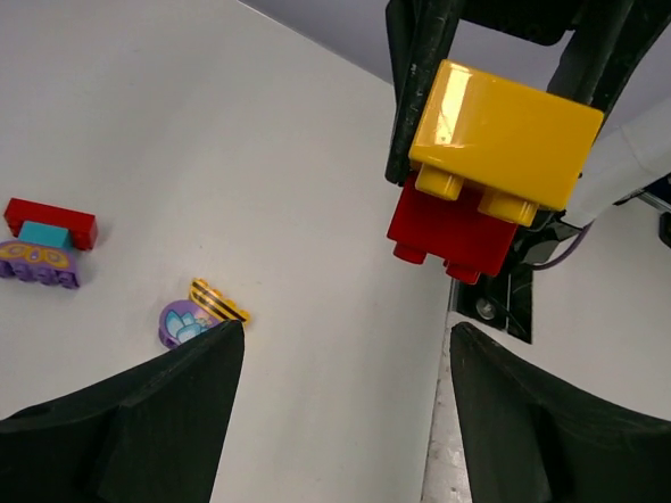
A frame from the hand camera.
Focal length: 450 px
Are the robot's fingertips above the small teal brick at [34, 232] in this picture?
no
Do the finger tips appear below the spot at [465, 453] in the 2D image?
no
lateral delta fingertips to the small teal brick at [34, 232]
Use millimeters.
262 mm left
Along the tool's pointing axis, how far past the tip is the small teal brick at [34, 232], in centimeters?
17.5 cm
